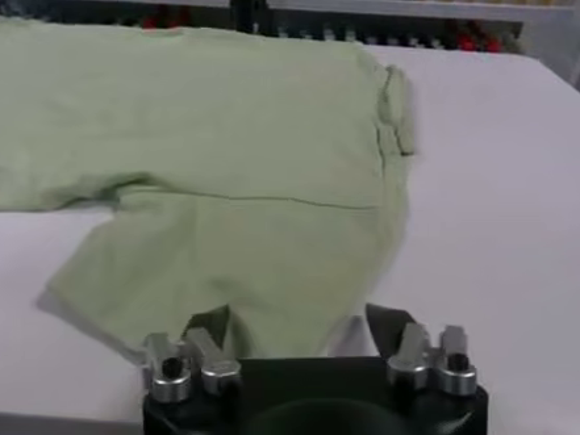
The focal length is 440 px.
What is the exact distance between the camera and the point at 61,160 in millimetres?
341

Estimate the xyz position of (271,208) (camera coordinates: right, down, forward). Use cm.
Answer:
(-1.3, -0.6, 30.9)

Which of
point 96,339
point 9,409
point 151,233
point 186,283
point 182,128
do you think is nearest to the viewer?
point 9,409

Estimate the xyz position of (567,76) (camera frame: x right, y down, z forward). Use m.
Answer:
(0.812, -0.411, 1.274)

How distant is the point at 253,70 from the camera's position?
522 millimetres

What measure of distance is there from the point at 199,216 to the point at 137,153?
10.1cm

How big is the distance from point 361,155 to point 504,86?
0.923 feet

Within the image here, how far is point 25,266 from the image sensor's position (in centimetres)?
25.3

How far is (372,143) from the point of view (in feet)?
1.299

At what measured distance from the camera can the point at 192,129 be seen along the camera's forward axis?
396 mm

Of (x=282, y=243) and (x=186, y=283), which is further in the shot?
(x=282, y=243)

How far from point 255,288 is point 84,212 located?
138 millimetres

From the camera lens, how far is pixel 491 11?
1.244 meters

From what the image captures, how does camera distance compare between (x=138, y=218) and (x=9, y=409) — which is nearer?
(x=9, y=409)

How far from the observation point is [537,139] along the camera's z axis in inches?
16.78

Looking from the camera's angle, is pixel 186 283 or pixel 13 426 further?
pixel 186 283

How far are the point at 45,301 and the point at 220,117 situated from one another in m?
0.242

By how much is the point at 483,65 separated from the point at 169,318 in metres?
0.560

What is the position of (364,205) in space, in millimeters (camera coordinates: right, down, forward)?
(55, -8, 321)

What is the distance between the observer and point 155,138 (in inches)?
14.87

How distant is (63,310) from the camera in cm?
23.0

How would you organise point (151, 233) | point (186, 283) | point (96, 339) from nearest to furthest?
1. point (96, 339)
2. point (186, 283)
3. point (151, 233)

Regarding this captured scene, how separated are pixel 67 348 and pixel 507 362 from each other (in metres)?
0.222
